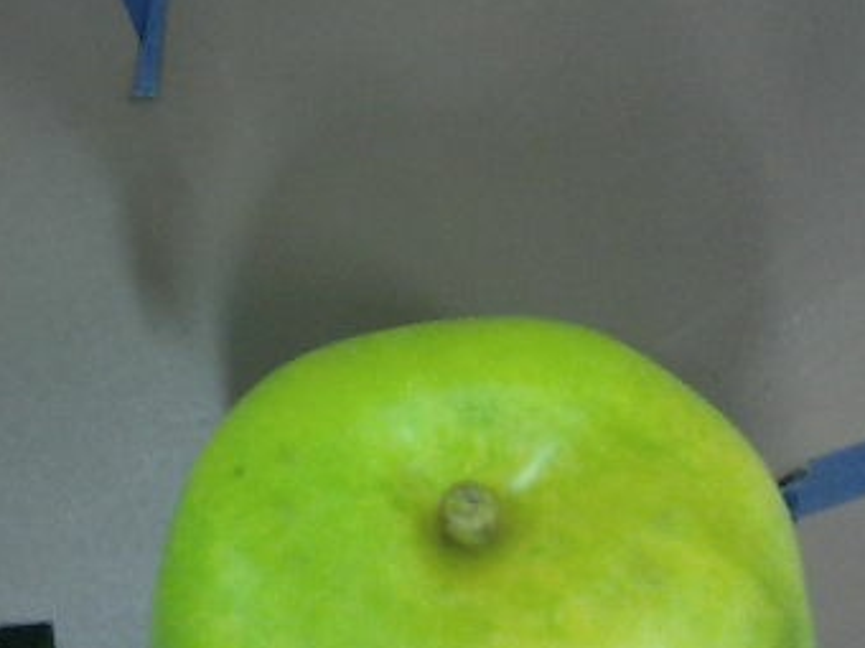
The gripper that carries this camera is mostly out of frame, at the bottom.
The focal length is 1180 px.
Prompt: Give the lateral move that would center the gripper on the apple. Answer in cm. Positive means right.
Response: +0.6

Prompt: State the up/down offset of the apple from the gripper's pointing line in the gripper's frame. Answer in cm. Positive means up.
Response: +2.0

